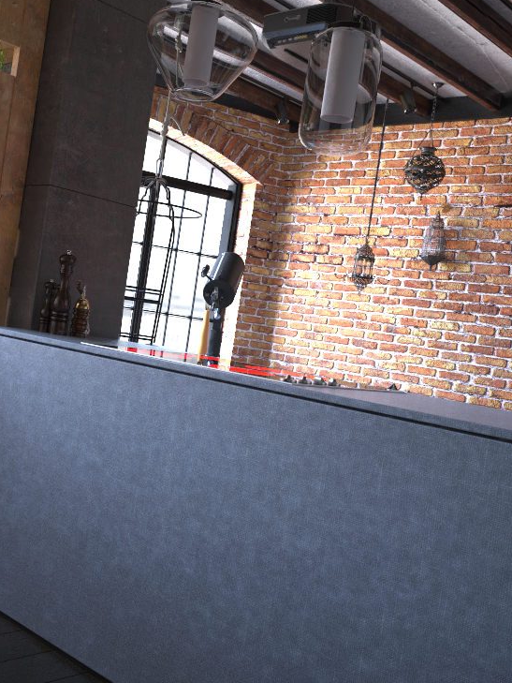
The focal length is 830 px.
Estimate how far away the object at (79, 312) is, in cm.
283.5
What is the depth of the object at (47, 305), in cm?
281.2
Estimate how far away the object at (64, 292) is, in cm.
276.0
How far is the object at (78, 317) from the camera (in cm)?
289.6
